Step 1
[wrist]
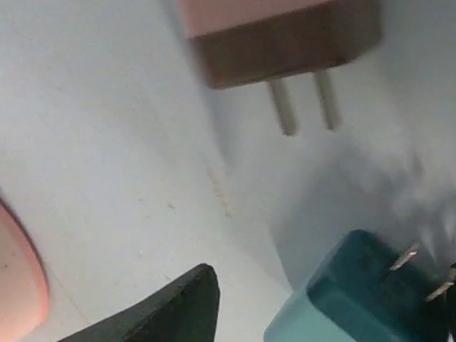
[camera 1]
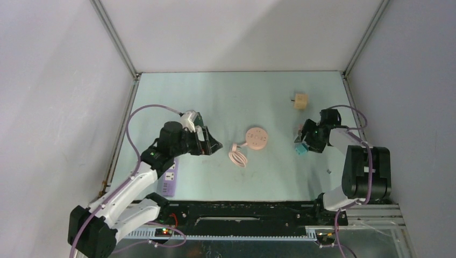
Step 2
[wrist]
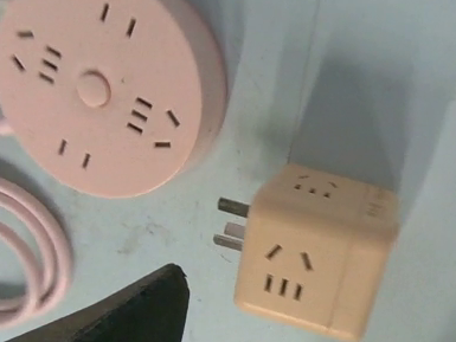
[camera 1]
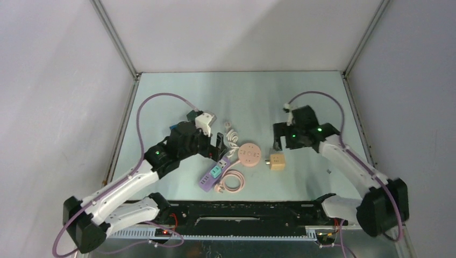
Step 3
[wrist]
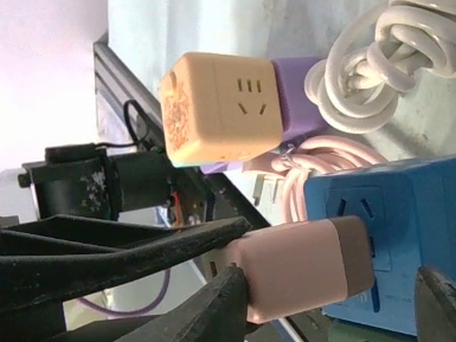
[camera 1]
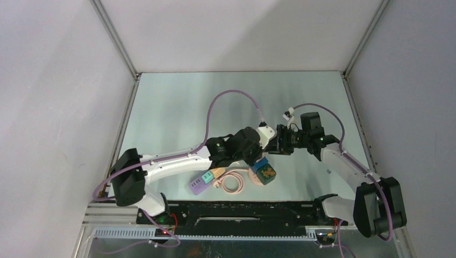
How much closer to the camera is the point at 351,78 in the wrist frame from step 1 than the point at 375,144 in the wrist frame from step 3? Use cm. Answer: 16.6
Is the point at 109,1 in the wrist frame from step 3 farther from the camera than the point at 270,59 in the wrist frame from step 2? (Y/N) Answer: Y
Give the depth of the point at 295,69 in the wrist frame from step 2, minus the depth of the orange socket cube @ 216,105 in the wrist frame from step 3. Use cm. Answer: -6.8
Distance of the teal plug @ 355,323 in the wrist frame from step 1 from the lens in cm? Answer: 12.8
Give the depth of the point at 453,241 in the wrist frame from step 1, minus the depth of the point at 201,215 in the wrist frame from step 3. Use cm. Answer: -39.7
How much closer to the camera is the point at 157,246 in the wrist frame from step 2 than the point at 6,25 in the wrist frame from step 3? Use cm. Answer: 46.8
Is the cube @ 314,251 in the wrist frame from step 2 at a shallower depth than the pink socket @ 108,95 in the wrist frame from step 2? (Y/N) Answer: Y
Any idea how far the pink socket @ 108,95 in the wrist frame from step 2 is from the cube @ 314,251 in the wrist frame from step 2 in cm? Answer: 11.4
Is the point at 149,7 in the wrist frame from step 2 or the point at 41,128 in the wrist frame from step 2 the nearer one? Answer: point at 149,7 in the wrist frame from step 2
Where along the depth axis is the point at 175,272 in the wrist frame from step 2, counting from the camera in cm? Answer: 14.5
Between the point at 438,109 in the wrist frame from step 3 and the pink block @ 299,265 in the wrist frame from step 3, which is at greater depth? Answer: point at 438,109 in the wrist frame from step 3
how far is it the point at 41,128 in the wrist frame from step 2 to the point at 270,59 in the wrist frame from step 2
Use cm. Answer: 11.0
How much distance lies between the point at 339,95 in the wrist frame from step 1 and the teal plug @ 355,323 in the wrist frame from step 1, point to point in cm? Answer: 6.1
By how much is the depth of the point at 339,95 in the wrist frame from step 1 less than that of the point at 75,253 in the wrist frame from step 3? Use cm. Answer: 3.3
